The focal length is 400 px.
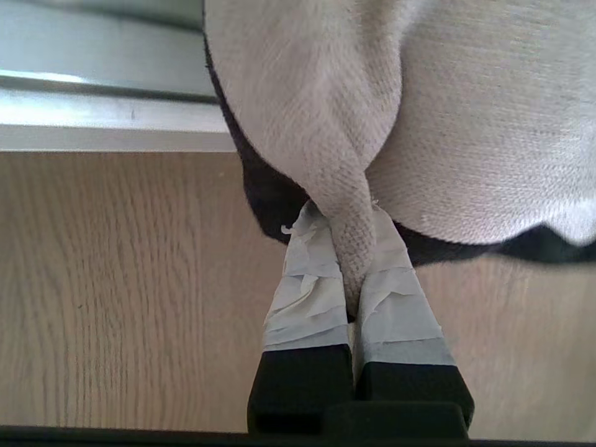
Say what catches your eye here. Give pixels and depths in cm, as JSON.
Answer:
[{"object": "floor track", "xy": [60, 133], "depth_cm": 22.6}]

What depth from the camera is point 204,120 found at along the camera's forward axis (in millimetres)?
278

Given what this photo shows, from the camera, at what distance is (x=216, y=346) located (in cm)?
38.7

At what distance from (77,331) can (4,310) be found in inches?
2.03

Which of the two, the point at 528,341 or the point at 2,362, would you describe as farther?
the point at 528,341

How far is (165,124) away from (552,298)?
2.908ft

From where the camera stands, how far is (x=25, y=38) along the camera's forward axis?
0.692 feet

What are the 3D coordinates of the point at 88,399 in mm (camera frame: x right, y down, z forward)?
(-169, 142, 324)

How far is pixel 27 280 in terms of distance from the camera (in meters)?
0.29

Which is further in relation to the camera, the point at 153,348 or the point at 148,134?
the point at 153,348

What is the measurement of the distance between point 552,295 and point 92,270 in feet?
2.92

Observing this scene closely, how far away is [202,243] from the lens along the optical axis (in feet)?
1.20

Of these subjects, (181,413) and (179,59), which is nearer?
(179,59)

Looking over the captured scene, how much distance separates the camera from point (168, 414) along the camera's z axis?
0.36 metres

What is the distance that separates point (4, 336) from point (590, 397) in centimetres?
138.5

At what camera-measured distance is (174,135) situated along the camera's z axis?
0.870ft

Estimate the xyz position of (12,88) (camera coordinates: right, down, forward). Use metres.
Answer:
(-0.147, -0.070, 0.211)

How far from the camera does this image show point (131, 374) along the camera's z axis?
1.121 feet
